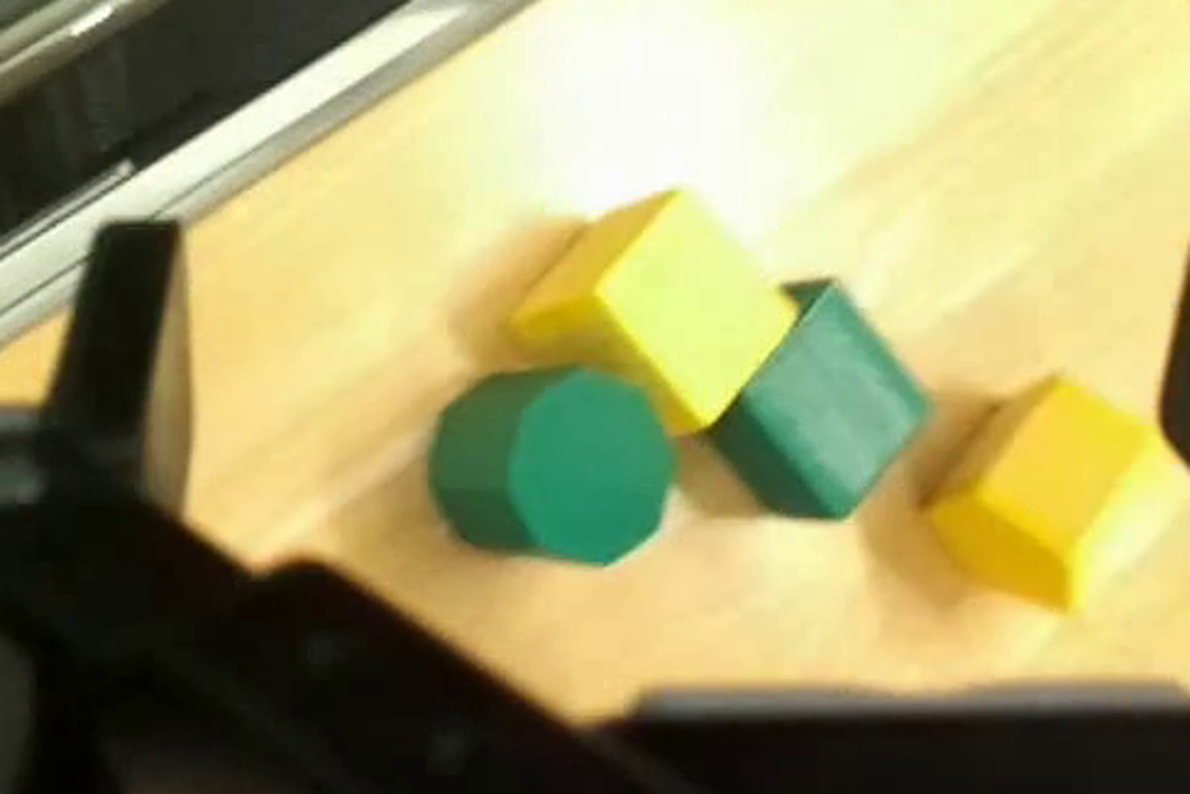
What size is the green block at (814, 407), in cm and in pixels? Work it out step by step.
Actual size ≈ 4.4 cm
Edges: (750, 487), (875, 334)
Size in the image = sqrt((875 - 750)^2 + (487 - 334)^2) = 198 px
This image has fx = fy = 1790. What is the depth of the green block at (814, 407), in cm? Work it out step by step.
Depth = focal length * actual size / size in the image = 1790 * 4.4 / 198 = 39.8 cm
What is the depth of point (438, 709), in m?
0.085
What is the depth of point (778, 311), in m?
0.382
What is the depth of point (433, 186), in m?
0.383
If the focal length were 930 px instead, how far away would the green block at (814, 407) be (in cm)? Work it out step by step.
Depth = focal length * actual size / size in the image = 930 * 4.4 / 198 = 20.7 cm
